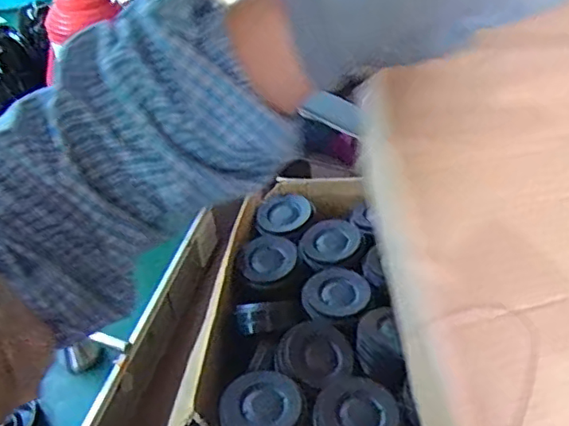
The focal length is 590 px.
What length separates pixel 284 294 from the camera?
3.365ft

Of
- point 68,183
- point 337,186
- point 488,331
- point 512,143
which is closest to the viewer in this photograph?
point 68,183

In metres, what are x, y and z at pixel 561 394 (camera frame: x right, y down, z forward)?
(0.197, 0.129, 0.419)

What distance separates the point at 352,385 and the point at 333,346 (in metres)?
0.088

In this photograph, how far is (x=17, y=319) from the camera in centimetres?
28.4

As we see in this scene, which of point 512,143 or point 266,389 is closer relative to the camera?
point 512,143

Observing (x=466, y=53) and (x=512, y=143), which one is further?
(x=512, y=143)

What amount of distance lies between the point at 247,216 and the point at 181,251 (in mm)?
199

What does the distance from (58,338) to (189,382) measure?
0.585 m

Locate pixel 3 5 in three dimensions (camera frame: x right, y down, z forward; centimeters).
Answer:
(-96.0, -71.1, 201.6)

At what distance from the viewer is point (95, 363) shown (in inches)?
33.80

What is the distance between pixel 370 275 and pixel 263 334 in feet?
0.812

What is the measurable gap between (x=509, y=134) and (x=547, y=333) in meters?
0.179

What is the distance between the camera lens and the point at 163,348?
1028 millimetres

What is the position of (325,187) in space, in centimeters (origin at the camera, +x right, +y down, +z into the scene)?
(8.5, -5.3, 123.8)

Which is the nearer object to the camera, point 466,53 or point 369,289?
point 466,53

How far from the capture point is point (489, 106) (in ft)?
1.630

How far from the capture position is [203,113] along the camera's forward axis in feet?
0.869

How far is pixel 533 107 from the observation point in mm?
513

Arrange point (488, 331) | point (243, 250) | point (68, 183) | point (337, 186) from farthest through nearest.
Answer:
point (337, 186), point (243, 250), point (488, 331), point (68, 183)

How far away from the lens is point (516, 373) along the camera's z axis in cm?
41.0

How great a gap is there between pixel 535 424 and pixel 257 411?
50.6 cm

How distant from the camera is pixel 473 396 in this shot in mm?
387
